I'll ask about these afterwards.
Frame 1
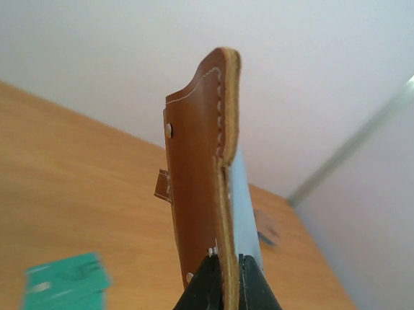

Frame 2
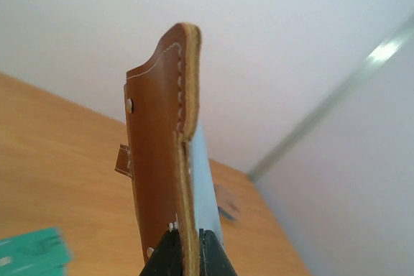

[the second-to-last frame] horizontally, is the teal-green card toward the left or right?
Left.
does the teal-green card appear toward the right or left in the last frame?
Left.
